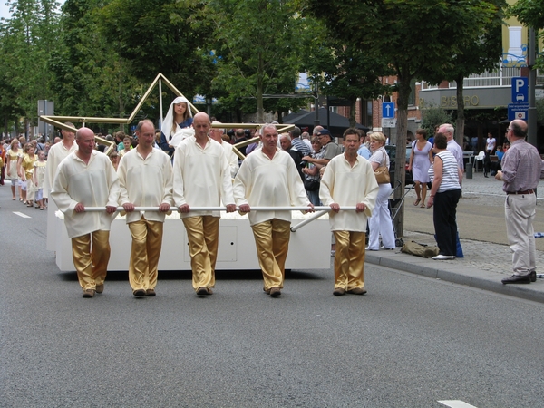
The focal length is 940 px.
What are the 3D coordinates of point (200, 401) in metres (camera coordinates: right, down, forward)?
(-0.43, 1.19, 5.65)

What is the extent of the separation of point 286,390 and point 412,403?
0.81m

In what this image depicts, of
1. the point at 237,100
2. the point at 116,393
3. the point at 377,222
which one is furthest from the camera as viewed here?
the point at 237,100

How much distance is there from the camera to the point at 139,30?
35.6m

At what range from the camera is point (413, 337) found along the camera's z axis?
306 inches

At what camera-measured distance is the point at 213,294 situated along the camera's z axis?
401 inches

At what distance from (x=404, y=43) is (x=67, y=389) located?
32.7 feet

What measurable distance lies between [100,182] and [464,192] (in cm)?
2080

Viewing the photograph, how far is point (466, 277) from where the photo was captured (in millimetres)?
11195

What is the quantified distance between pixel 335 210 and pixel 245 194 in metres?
1.03

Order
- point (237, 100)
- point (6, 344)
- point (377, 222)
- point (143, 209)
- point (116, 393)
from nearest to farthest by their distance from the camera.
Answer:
point (116, 393) → point (6, 344) → point (143, 209) → point (377, 222) → point (237, 100)

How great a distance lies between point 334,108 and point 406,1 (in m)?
48.4

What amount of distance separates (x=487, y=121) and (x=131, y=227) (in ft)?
142

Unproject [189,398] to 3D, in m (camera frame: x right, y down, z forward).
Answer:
(-0.50, 1.19, 5.71)

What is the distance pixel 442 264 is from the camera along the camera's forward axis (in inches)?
484

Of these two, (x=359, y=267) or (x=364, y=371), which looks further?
(x=359, y=267)

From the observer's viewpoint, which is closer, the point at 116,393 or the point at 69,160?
the point at 116,393

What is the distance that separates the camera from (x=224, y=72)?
30.0 metres

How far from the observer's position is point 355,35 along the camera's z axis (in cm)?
1489

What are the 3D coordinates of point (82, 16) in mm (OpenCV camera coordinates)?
(-11283, -11175, 55938)

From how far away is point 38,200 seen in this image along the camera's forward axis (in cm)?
2611

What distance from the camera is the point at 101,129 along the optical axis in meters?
63.2
